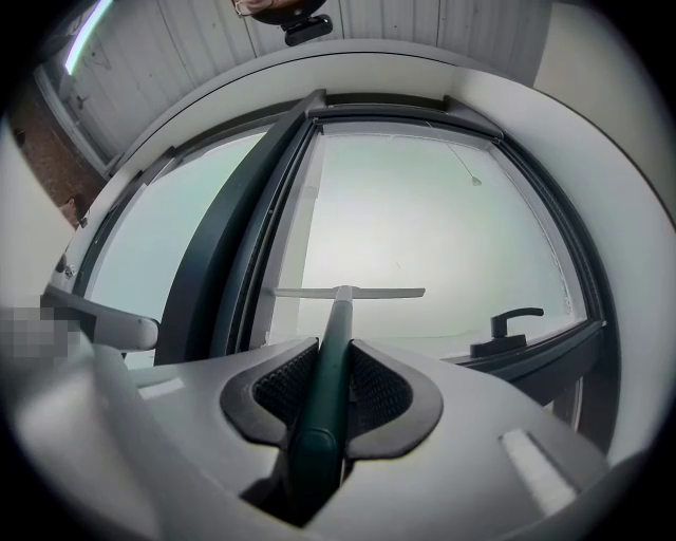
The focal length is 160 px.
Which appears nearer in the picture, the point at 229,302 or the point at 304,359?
the point at 304,359

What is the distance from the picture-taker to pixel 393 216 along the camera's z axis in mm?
325

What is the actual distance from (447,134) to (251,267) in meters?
0.782

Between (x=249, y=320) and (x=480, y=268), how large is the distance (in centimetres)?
40.6

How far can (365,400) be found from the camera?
0.255ft

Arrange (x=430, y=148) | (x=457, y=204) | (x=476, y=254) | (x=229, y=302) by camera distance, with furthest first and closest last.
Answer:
(x=430, y=148) → (x=457, y=204) → (x=476, y=254) → (x=229, y=302)

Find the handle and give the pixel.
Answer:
[331, 354]

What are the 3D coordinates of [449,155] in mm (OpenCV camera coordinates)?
(388, -385, 437)

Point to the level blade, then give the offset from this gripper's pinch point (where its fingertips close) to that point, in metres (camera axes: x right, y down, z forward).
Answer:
[349,293], offset (0.016, -0.024, 0.053)

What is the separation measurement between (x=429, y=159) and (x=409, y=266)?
416mm

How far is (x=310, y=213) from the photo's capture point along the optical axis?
1.121 feet

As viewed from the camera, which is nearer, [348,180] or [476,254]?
[476,254]

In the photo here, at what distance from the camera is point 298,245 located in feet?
1.002

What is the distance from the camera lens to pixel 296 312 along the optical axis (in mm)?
250

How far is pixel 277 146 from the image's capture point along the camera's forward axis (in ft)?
1.042

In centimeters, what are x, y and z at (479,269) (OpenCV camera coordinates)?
(27.0, 1.0, 25.4)

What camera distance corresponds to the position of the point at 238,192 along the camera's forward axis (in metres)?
0.235

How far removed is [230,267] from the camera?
20.0cm

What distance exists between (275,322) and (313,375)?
184mm
